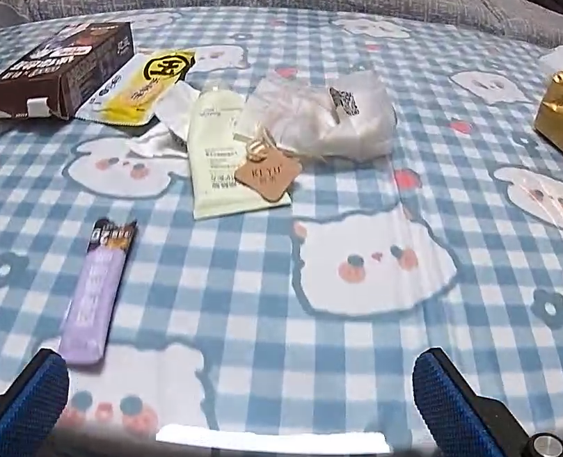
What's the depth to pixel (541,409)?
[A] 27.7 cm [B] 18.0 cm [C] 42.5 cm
[B]
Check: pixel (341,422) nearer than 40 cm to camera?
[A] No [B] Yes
[B]
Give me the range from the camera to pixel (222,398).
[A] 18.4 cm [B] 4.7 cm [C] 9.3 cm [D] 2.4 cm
[A]
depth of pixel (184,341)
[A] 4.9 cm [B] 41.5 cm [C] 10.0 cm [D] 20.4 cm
[D]
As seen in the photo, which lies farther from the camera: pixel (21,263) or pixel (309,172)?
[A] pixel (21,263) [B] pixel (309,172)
[B]
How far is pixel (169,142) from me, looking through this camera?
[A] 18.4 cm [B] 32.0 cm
[B]
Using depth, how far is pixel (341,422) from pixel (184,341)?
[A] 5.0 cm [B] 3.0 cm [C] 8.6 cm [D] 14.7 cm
[C]
